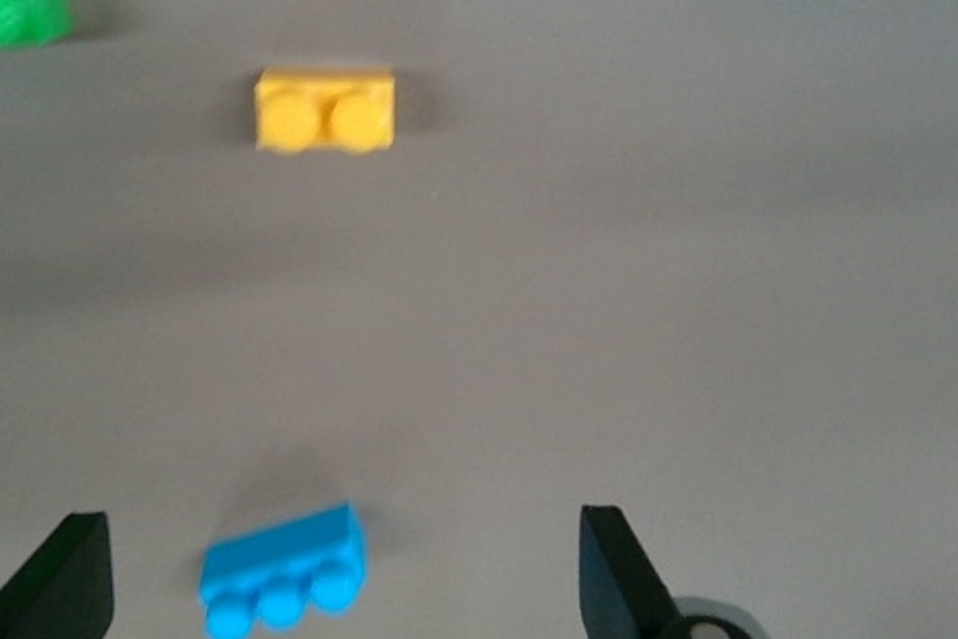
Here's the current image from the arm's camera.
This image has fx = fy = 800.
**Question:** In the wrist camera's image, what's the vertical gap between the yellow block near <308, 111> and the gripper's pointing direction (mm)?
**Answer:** up 95 mm

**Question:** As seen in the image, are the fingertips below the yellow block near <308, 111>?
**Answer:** yes

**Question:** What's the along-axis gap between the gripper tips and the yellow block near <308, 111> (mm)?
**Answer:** 203 mm

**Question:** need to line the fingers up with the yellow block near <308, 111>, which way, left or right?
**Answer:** left

